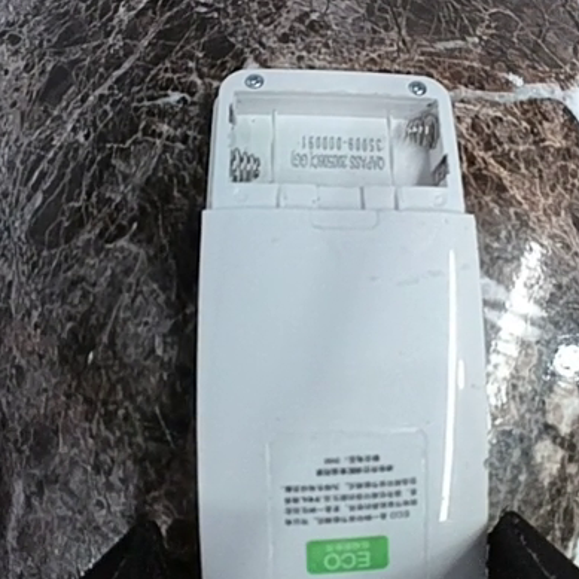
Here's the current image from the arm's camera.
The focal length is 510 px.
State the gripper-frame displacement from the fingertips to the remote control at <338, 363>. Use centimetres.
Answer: right 0.1 centimeters, up 3.6 centimeters and forward 1.3 centimeters
